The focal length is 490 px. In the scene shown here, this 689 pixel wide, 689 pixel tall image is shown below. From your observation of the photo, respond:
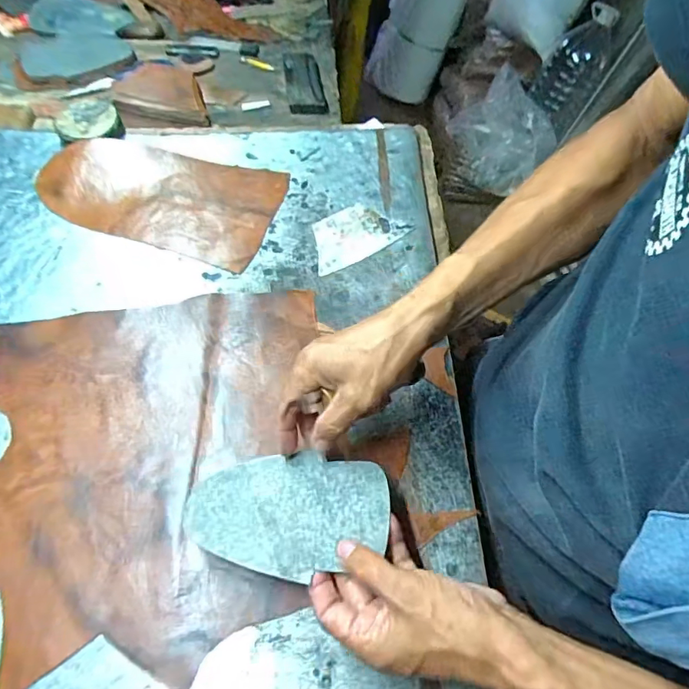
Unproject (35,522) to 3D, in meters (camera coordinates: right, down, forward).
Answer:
(-0.241, 0.139, 0.378)

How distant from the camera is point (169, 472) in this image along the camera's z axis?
1.350ft

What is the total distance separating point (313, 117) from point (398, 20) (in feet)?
5.351

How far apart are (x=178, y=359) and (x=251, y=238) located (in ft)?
0.570

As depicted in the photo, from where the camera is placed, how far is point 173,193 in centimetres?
58.8

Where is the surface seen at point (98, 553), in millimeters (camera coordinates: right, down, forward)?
(-189, 161, 374)

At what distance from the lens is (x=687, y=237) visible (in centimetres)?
22.1

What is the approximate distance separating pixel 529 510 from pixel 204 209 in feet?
1.538

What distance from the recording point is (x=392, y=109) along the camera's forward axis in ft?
7.420

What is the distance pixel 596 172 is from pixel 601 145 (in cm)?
2.3

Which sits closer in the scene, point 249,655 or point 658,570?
point 658,570

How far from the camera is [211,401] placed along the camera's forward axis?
1.463 ft

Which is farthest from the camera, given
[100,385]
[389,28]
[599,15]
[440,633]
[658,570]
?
[389,28]

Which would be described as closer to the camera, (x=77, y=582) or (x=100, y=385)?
(x=77, y=582)

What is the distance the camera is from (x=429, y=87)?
7.380 ft

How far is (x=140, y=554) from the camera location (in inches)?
14.89

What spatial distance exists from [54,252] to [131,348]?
0.166 meters

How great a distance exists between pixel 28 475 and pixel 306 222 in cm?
37.4

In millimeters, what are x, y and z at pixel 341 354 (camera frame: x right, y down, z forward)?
(-2, 7, 350)

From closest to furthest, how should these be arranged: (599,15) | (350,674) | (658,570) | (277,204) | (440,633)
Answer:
1. (658,570)
2. (440,633)
3. (350,674)
4. (277,204)
5. (599,15)

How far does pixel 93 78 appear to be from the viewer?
2.357 feet

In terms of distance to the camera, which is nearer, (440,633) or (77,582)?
(440,633)

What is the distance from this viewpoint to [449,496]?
412 mm
